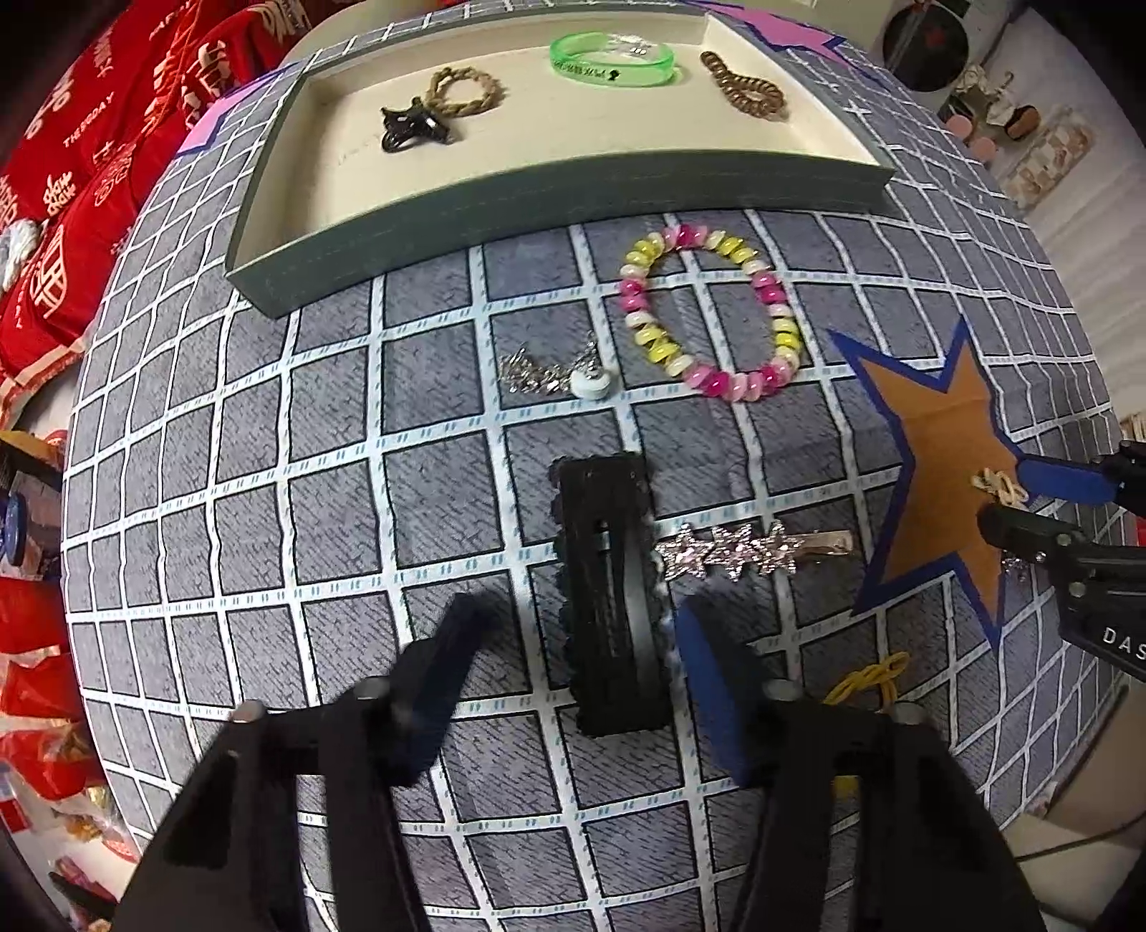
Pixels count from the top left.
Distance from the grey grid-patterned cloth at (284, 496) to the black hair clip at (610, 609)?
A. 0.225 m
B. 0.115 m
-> B
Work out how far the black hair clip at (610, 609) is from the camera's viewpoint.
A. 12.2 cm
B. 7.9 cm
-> A
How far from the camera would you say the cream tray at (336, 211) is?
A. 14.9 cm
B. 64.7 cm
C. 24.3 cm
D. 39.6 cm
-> A
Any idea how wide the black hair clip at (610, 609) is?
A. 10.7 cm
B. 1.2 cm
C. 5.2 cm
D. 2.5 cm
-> D
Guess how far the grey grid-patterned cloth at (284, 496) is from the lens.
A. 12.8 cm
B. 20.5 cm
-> A
